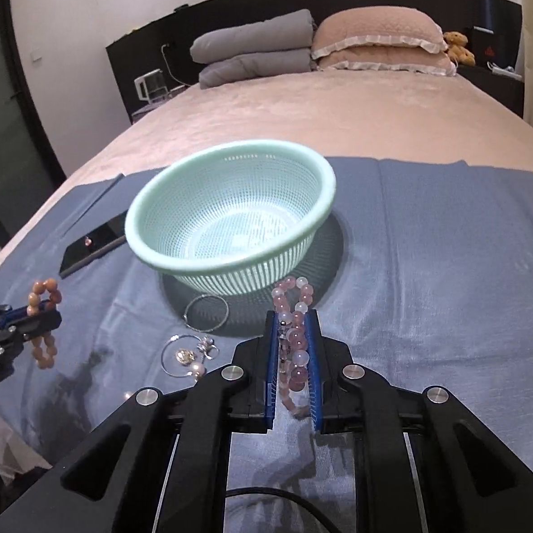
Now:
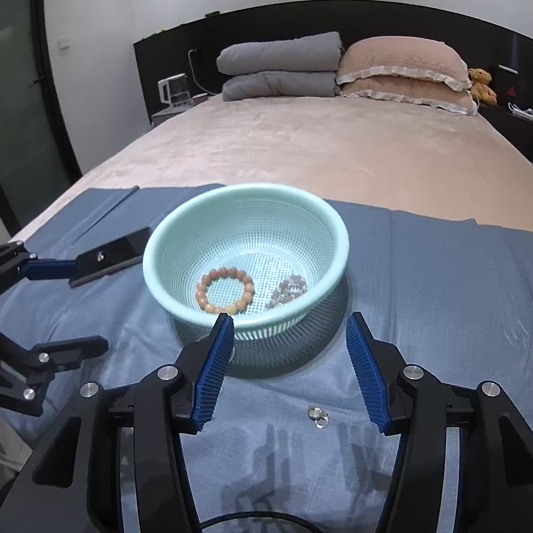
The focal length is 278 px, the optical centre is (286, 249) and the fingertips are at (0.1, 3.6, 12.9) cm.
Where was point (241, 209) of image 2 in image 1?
[225, 170]
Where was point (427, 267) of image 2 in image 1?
[422, 206]
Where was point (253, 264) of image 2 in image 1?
[241, 222]
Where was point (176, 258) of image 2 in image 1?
[162, 223]
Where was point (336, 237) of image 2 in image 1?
[321, 176]
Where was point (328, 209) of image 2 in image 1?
[311, 153]
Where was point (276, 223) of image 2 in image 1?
[262, 180]
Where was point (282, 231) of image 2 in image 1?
[269, 187]
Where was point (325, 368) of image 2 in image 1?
[328, 316]
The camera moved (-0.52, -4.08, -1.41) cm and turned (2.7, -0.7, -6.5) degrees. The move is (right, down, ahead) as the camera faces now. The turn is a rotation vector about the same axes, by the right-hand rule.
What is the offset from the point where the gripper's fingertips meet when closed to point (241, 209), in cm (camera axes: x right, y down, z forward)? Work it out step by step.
In image 1: (225, 170)
Lens distortion: too large to triangulate
Depth by eye ≈ 35.3 cm
Right of the camera = (x - centre x) × depth / focal length = (241 - 286) × 35.3 / 278 = -5.7 cm
Down from the camera = (y - centre y) × depth / focal length = (209 - 249) × 35.3 / 278 = -5.1 cm
Offset = (right, down, depth) - fingertips = (-5.7, -5.1, 35.3) - (0.1, 3.6, 12.9) = (-5.8, -8.7, 22.4) cm
Between the fingers? no
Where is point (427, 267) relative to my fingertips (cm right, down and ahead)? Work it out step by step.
In image 1: (422, 206)
Lens distortion: too large to triangulate
Depth by eye ≈ 31.4 cm
Right of the camera ≈ 17.6 cm
Down from the camera ≈ 2.1 cm
Offset = (right, down, depth) - fingertips = (17.6, 2.1, 31.4) - (0.1, 3.6, 12.9) = (17.5, -1.5, 18.5) cm
Between the fingers? no
